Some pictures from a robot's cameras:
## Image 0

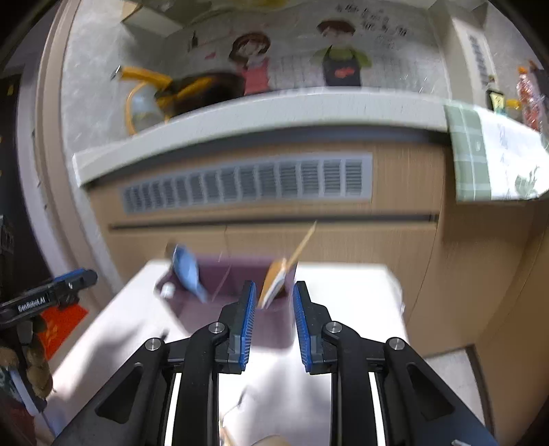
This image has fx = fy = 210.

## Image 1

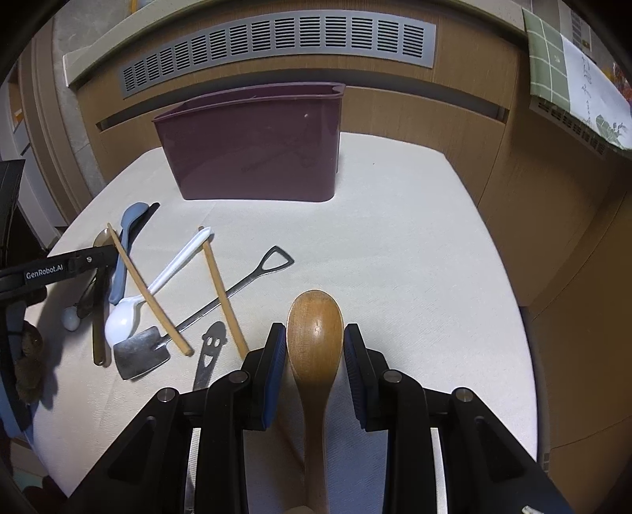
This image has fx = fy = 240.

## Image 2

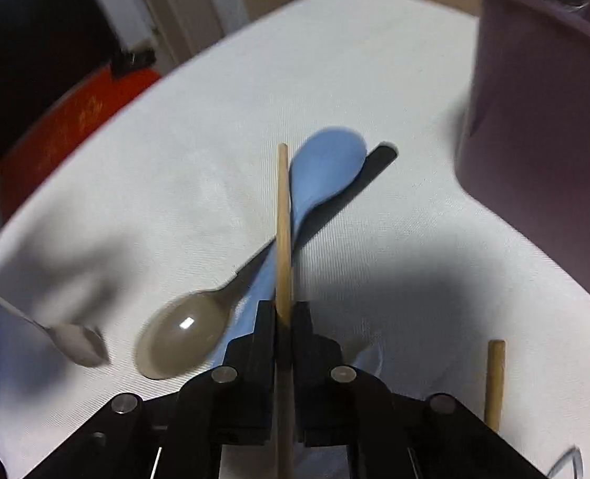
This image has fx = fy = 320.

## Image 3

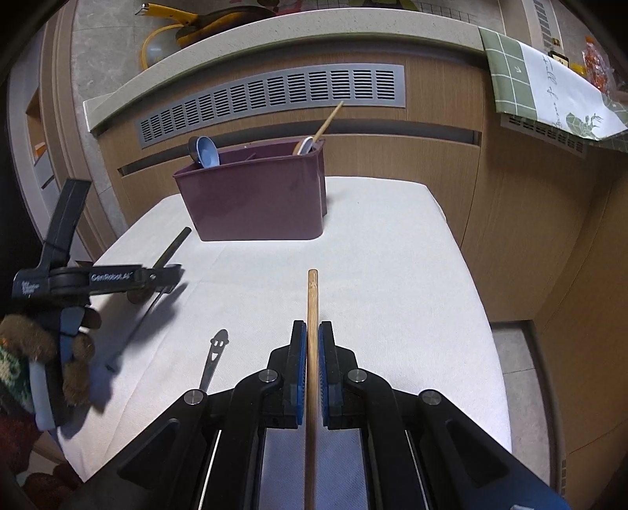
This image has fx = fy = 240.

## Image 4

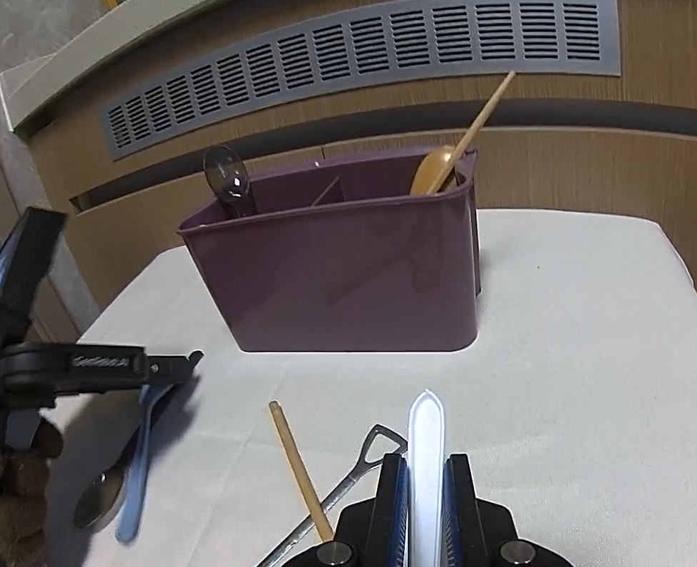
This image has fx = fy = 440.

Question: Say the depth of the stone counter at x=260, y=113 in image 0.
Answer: approximately 29.7cm

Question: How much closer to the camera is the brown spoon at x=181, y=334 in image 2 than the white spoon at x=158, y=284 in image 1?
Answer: 3.4cm

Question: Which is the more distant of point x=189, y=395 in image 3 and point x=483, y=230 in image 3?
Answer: point x=483, y=230 in image 3

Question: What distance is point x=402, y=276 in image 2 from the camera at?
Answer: approximately 13.3cm

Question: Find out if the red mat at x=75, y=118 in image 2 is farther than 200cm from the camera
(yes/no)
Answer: no

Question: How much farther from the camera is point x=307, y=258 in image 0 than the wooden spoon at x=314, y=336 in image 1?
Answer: 31.1cm

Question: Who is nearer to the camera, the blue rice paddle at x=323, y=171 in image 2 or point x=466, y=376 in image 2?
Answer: point x=466, y=376 in image 2

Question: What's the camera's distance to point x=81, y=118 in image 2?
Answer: approximately 124.5cm

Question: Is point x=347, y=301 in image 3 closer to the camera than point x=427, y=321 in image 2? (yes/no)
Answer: no

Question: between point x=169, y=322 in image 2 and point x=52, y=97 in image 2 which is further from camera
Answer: point x=52, y=97 in image 2

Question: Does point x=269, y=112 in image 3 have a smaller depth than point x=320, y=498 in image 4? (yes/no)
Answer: no

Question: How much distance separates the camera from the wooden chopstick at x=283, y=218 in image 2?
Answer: approximately 13.9cm

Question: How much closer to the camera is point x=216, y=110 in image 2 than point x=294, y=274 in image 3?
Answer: 3.8cm

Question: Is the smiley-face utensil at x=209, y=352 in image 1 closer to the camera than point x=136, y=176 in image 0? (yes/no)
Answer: yes

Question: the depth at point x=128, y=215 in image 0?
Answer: approximately 48.2cm

